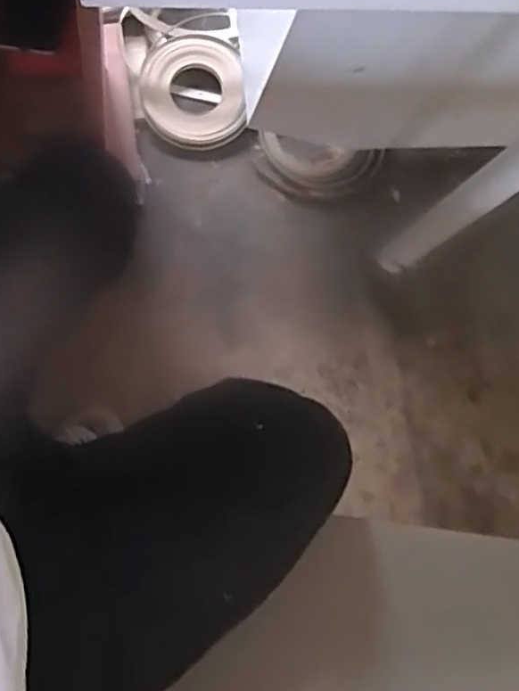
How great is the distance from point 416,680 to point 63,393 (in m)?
0.674

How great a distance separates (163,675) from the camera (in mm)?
604

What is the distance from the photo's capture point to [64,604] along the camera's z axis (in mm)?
594

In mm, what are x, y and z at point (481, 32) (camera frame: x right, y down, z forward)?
(278, -393, 794)

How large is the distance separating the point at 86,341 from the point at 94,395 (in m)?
0.096

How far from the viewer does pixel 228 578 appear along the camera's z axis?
62.5cm

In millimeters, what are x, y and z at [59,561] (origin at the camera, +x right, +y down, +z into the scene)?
(-177, 176, 608)

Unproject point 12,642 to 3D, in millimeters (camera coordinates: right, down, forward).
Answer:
(-155, 173, 441)

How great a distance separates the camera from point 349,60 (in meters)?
0.844

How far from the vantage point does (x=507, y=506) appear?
48.27 inches

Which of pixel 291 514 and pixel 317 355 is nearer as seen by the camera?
pixel 291 514

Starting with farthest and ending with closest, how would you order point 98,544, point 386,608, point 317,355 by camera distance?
point 317,355
point 386,608
point 98,544

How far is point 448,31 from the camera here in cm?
78.8

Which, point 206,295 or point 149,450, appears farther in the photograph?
point 206,295

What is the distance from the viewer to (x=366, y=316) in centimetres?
125.0

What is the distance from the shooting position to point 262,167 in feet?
4.159

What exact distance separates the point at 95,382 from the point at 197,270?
27.9 centimetres

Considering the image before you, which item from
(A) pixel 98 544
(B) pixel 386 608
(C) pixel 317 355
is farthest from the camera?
(C) pixel 317 355

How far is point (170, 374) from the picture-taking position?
1.218m

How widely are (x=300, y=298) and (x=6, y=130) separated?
2.259 ft

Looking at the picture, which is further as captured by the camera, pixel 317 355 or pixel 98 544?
pixel 317 355

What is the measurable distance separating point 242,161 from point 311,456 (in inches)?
29.57

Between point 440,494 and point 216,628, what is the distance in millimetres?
669
